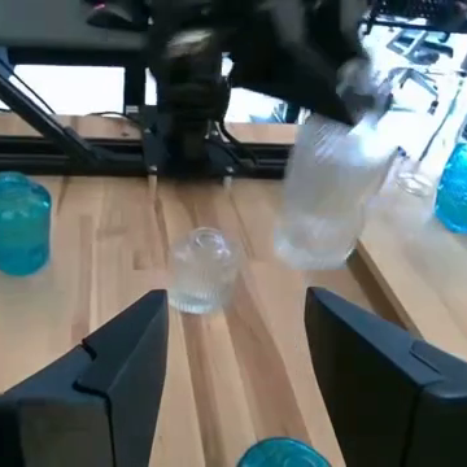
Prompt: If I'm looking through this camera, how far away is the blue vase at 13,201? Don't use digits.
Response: thirty-eight centimetres

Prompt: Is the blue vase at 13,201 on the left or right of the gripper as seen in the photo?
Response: left

